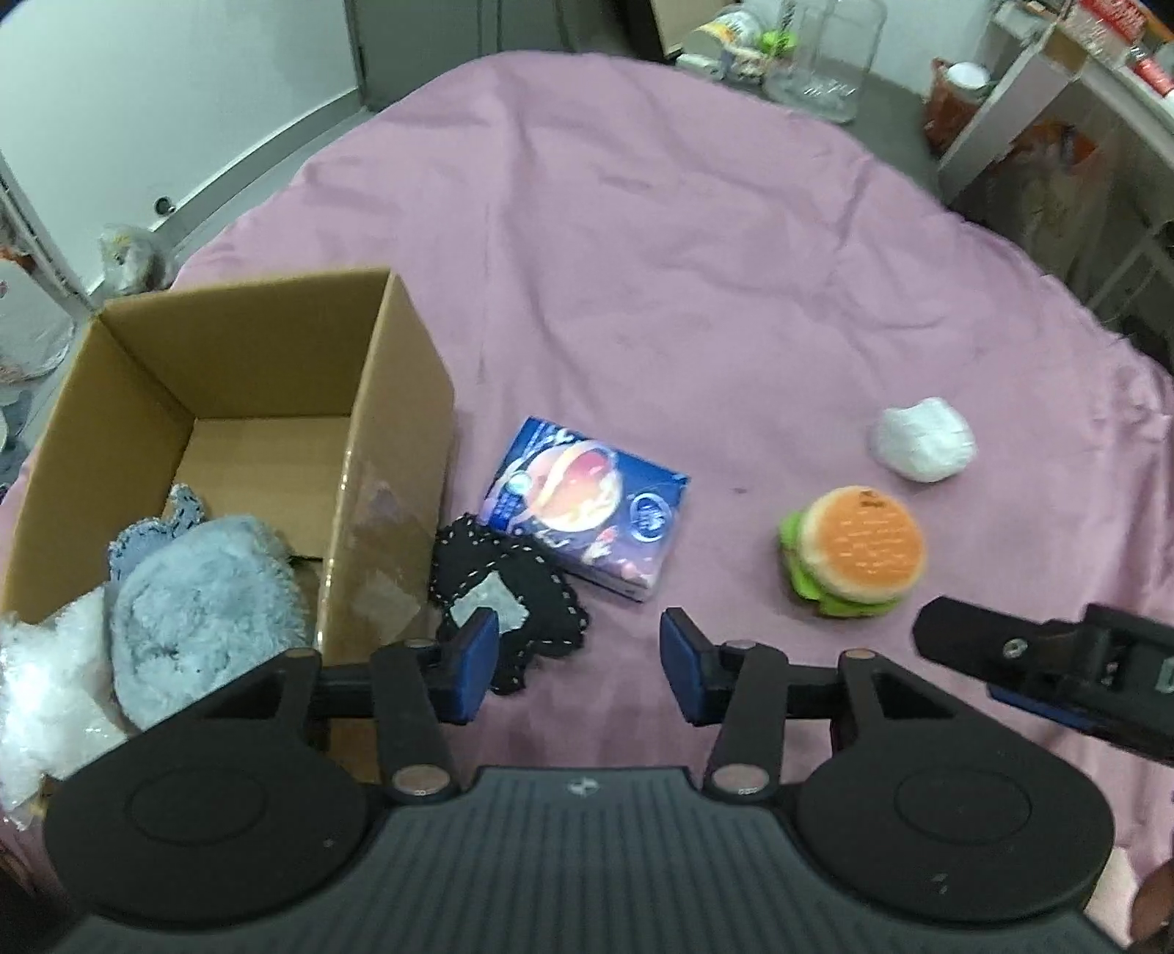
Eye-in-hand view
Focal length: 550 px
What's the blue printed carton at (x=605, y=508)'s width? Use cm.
Roughly 7.2cm.
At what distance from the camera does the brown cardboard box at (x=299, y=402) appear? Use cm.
Roughly 22.3cm.
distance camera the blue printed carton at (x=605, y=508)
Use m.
Roughly 0.208m.
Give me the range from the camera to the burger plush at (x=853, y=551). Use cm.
Roughly 19.0cm.
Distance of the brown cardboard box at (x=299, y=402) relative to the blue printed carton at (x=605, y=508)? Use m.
Roughly 0.146m.
